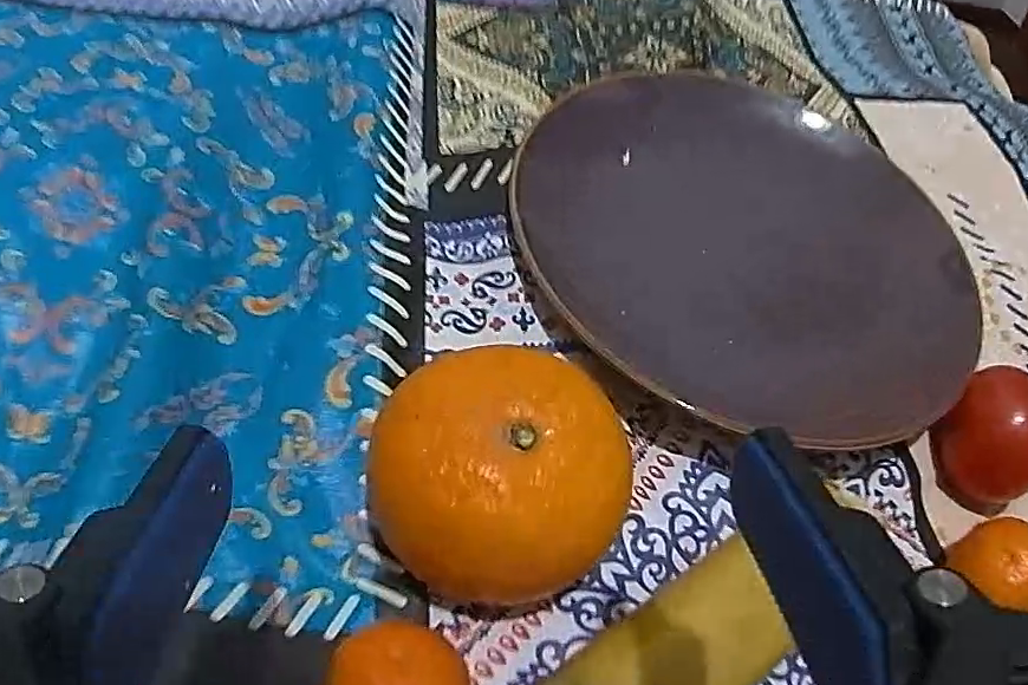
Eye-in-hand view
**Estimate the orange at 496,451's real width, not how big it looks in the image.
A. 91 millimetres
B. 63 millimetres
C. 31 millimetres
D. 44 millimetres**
B.

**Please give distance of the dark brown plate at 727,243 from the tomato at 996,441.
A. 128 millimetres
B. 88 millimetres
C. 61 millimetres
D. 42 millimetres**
A.

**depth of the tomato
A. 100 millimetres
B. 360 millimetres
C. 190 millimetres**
C.

